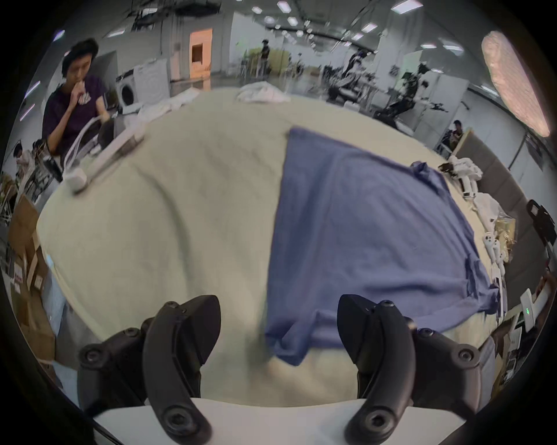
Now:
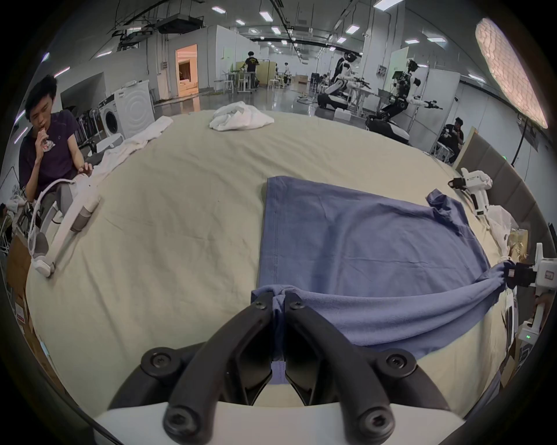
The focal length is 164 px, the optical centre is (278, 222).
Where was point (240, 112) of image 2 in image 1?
[264, 89]
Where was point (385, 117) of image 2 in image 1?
[391, 113]
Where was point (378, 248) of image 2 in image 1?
[365, 175]
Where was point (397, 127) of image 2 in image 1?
[403, 124]
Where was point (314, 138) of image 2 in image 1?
[322, 115]
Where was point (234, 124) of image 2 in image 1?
[259, 98]
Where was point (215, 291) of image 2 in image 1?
[258, 174]
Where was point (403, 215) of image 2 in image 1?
[385, 165]
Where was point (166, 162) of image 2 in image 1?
[206, 116]
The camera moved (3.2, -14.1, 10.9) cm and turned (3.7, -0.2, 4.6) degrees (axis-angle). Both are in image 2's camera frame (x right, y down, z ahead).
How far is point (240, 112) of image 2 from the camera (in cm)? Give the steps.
Same point in image 1: (264, 89)
Lens distortion: too large to triangulate
Estimated depth ≈ 48.7 cm
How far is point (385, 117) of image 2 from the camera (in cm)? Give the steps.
Same point in image 1: (391, 113)
Lens distortion: too large to triangulate
Estimated depth ≈ 178.9 cm
